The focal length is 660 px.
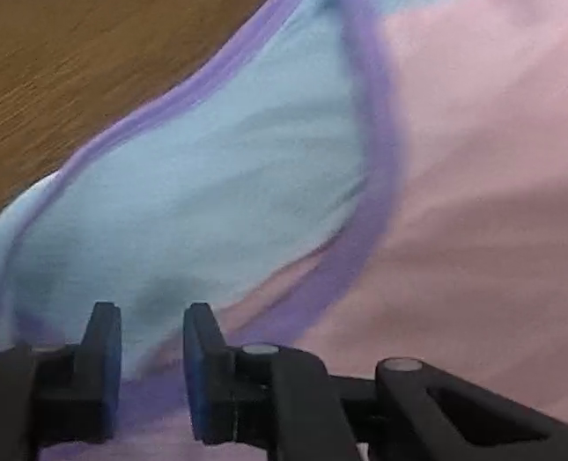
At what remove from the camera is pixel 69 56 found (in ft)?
0.770

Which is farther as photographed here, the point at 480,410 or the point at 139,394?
the point at 139,394

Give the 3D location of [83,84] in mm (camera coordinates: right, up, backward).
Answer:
(-73, 54, -229)

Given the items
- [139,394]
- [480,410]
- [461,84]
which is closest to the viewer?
[480,410]

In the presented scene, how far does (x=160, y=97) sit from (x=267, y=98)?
0.119 feet

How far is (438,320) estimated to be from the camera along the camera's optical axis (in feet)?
0.611

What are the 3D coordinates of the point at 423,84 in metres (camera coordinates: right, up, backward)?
(0.049, 0.049, -0.219)

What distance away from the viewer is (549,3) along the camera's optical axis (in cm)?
23.3

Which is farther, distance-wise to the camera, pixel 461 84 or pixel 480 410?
pixel 461 84

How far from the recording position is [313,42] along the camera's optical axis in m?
0.227

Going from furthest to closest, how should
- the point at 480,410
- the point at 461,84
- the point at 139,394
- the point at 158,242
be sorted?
1. the point at 461,84
2. the point at 158,242
3. the point at 139,394
4. the point at 480,410

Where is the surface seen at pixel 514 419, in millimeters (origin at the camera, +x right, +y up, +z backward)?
(33, -27, -86)

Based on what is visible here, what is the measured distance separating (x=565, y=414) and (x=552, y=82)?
11.5 cm

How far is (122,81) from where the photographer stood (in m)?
0.229

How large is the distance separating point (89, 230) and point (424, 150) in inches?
4.34

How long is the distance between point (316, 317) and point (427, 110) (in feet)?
0.263

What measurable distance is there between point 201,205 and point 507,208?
0.319 ft

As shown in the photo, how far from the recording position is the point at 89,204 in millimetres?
202

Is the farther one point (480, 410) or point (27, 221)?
point (27, 221)

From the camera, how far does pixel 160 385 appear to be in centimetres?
17.9

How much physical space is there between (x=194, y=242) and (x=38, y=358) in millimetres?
102

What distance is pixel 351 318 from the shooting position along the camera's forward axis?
18.7cm

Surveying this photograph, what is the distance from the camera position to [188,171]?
0.683ft
